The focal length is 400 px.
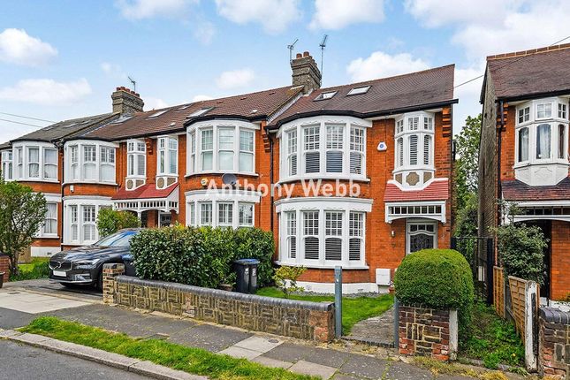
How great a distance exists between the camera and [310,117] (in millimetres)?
13047

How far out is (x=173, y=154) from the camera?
17453 mm

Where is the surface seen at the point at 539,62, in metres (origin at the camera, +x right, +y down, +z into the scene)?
(8.33, -4.18, 13.01)

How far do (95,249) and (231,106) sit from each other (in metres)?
10.0

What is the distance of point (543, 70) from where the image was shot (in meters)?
12.2

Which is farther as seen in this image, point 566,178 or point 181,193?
point 181,193

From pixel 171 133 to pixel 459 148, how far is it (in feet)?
74.6

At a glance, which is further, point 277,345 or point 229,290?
point 229,290

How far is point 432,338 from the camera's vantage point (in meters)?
5.85

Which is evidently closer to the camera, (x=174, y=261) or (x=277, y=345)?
(x=277, y=345)

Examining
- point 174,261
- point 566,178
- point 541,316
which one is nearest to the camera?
point 541,316

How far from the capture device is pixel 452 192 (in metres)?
13.0

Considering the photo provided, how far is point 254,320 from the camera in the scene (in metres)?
7.22

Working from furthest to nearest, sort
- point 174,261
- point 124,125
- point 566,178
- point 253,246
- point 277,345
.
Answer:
point 124,125, point 253,246, point 566,178, point 174,261, point 277,345

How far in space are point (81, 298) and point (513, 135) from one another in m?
12.4

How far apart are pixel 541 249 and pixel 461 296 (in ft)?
16.4

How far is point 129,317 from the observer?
26.5ft

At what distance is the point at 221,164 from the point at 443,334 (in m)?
10.9

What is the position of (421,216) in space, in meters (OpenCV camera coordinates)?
(4.12, 0.81, 11.96)

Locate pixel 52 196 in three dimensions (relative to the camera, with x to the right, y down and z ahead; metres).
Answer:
(-12.55, 0.36, 21.45)

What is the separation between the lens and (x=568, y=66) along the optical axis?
11812 mm

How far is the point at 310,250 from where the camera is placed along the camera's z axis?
13.0 meters

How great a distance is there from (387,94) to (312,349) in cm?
1114
